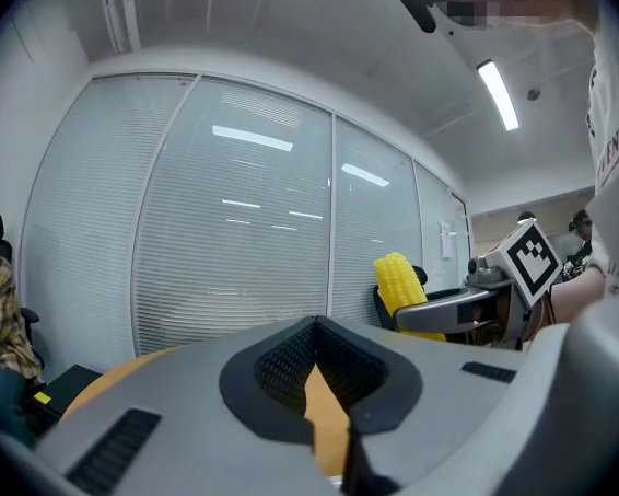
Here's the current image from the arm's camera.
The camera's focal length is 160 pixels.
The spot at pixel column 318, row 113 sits 42.5 in from the camera.
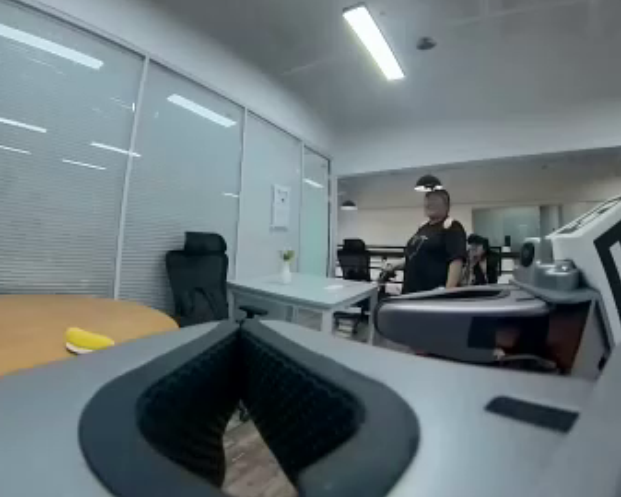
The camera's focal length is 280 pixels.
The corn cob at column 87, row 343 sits 26.1 in from the camera.
